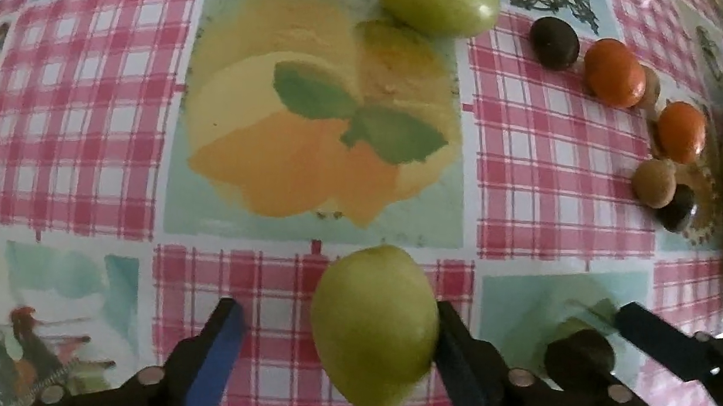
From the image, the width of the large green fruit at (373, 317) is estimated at 0.035 m.
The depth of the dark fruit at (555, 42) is 0.126 m.
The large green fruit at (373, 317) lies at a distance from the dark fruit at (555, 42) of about 0.142 m.
